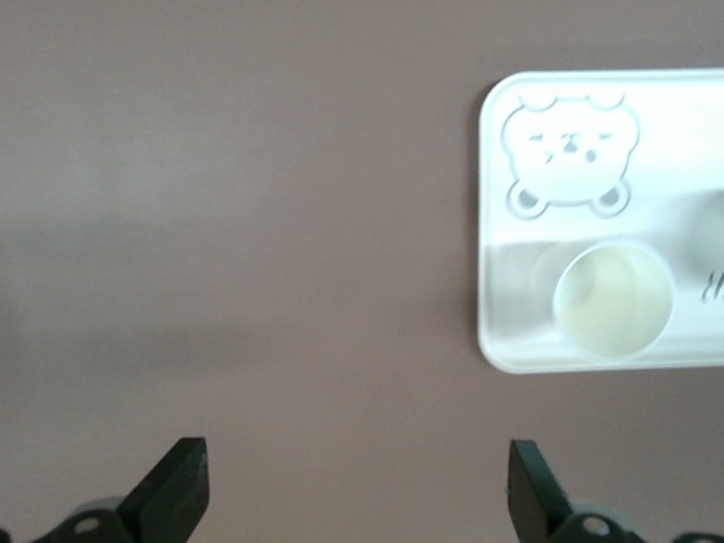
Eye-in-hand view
the spot at pixel [434, 64]-the spot at pixel [19, 527] closer to camera: The spot at pixel [434, 64]
the spot at pixel [295, 381] depth from viewpoint: 410mm
farther object (the spot at pixel [539, 464] | the spot at pixel [361, 408]): The spot at pixel [361, 408]
depth of the spot at pixel [99, 172]: 387mm
